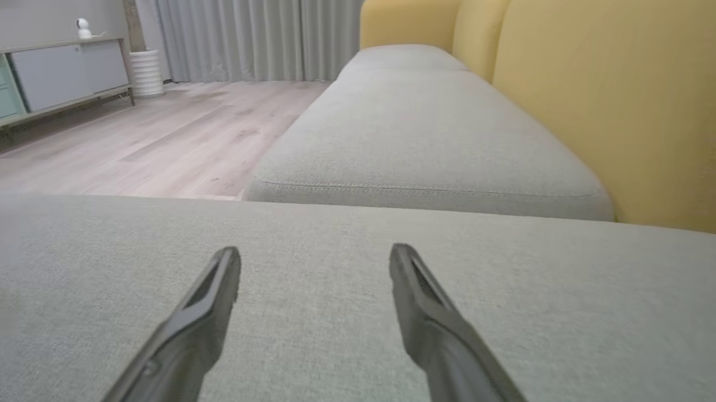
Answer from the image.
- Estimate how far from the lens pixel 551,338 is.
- ~228 mm
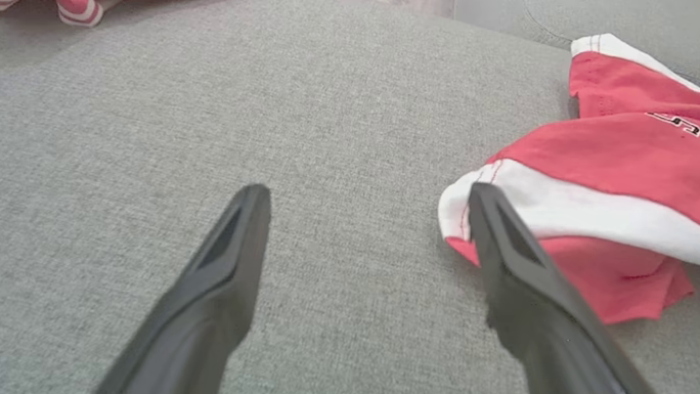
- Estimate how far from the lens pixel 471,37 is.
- ~387 mm
